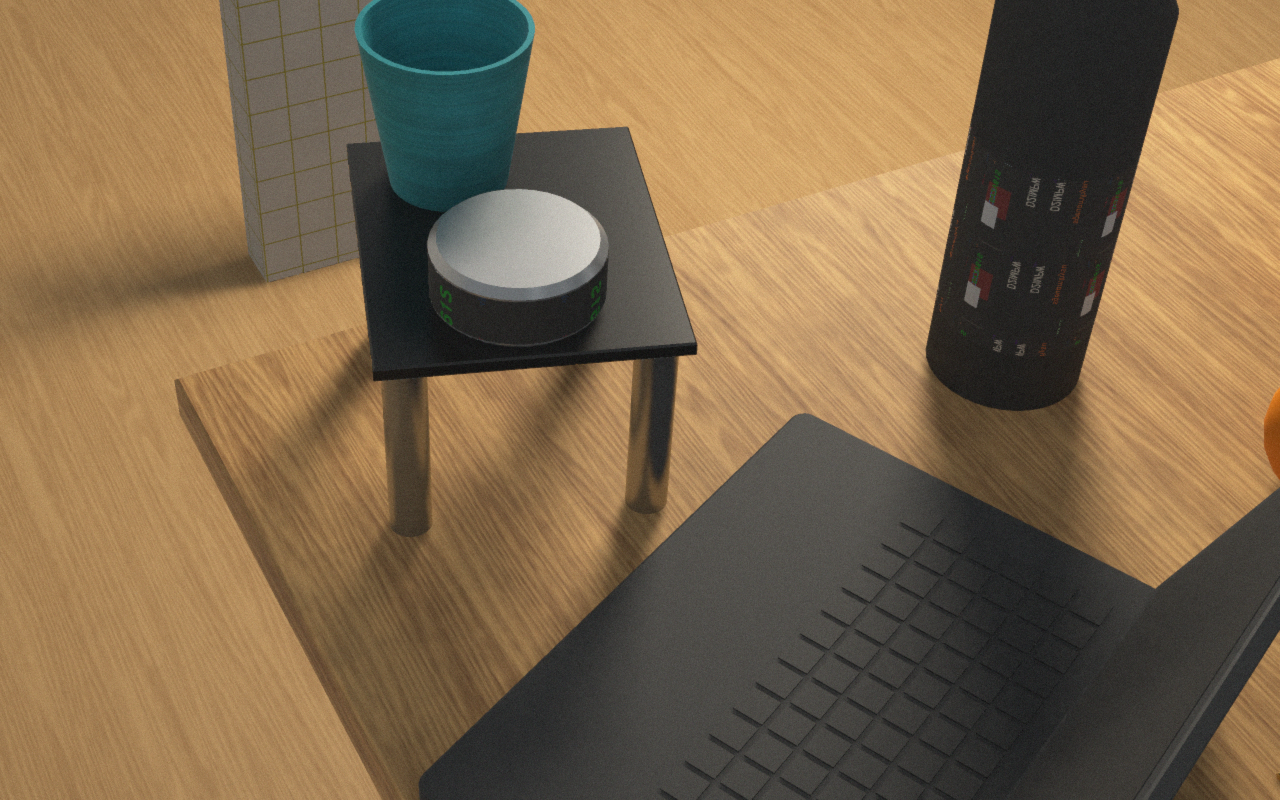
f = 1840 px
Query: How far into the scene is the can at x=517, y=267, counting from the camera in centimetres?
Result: 84.5 centimeters
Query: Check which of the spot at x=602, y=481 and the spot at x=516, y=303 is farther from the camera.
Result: The spot at x=602, y=481
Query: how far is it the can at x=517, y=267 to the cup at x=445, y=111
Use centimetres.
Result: 9.3 centimeters
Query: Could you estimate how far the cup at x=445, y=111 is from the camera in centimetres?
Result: 88.2 centimeters
